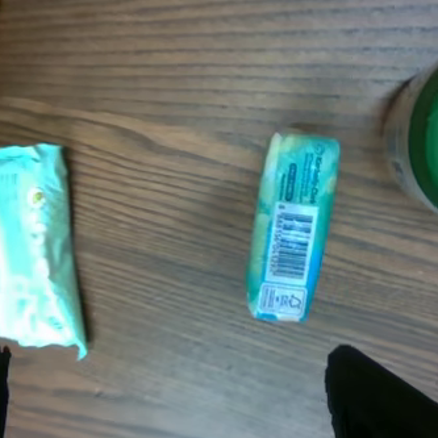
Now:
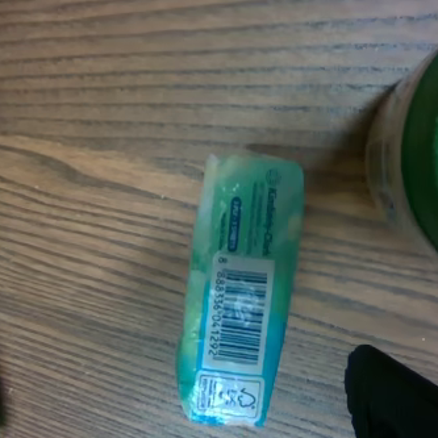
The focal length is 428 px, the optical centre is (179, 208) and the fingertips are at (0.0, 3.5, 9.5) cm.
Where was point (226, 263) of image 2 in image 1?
[284, 209]
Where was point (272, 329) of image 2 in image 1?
[314, 254]
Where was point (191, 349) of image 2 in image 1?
[257, 267]
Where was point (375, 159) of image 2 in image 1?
[391, 138]
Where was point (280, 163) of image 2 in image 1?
[324, 139]
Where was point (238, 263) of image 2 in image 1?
[292, 209]
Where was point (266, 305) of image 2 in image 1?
[310, 238]
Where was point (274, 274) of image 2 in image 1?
[317, 216]
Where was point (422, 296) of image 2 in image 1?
[421, 240]
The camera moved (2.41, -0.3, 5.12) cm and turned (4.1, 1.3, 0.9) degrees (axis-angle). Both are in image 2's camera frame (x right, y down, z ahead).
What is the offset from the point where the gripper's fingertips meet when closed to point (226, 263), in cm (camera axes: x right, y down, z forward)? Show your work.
Same point in image 1: (284, 209)
Lens distortion: small
Corrected for the turn = (284, 209) rotated by (-4.1, -1.3, -0.9) degrees = (274, 238)
Disparity in x = 274 - 226 = 48 px
Pixels from centre = 274 - 179 = 95 px
Depth = (focal length * move right - pixels from centre * move ahead) / disparity = (428 * 2.41 - 95 * 5.12) / 48 = (1031.48 - 486.4) / 48 = 545.08 / 48 = 11.4 cm
Right of the camera = (x - centre x) * depth / focal length = (226 - 179) * 11.4 / 428 = 1.3 cm
Down from the camera = (y - centre y) * depth / focal length = (263 - 208) * 11.4 / 428 = 1.5 cm
Offset = (right, down, depth) - fingertips = (1.3, 1.5, 11.4) - (0.0, 3.5, 9.5) = (1.3, -2.0, 1.9) cm
Would the fingertips close on that exact spot? no
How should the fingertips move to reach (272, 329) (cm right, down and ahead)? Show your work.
Same point in image 1: (314, 254)
Lens distortion: small
Corrected for the turn = (314, 254) rotated by (-4.1, -1.3, -0.9) degrees = (306, 283)
Disparity in y = 283 - 329 = -46 px
Pixels from centre = 283 - 208 = 75 px
Depth = (focal length * move down - pixels from centre * move ahead) / disparity = (428 * (-0.3) - 75 * 5.12) / (-46) = (-128.4 - 384) / (-46) = -512.4 / (-46) = 11.1 cm
Right of the camera = (x - centre x) * depth / focal length = (272 - 179) * 11.1 / 428 = 2.4 cm
Down from the camera = (y - centre y) * depth / focal length = (329 - 208) * 11.1 / 428 = 3.1 cm
Offset = (right, down, depth) - fingertips = (2.4, 3.1, 11.1) - (0.0, 3.5, 9.5) = (2.4, -0.4, 1.6) cm
Would the fingertips close on that exact spot? no
